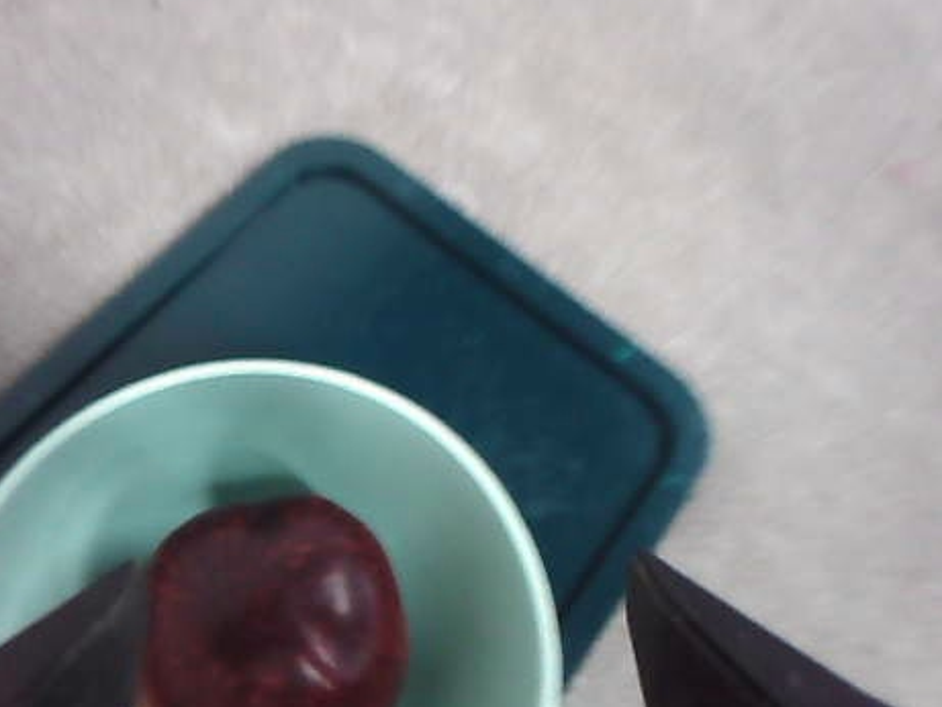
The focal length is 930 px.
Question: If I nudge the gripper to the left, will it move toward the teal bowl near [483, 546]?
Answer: no

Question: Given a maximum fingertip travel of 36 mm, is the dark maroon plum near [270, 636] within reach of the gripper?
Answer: no

